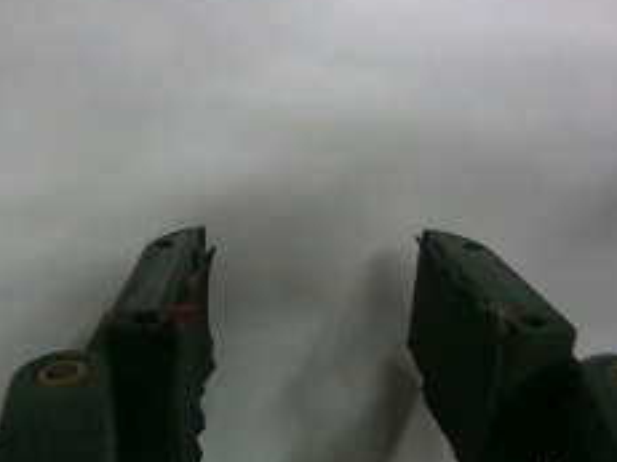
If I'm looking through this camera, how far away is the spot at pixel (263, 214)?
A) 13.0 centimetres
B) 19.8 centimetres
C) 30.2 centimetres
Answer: A
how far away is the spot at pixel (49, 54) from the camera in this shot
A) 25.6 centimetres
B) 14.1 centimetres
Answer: B
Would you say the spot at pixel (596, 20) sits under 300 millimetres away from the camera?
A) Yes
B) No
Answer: A
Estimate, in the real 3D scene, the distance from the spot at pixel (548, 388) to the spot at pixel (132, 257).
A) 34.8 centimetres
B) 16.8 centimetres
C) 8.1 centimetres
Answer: C
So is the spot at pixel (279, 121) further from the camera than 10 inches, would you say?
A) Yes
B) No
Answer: B
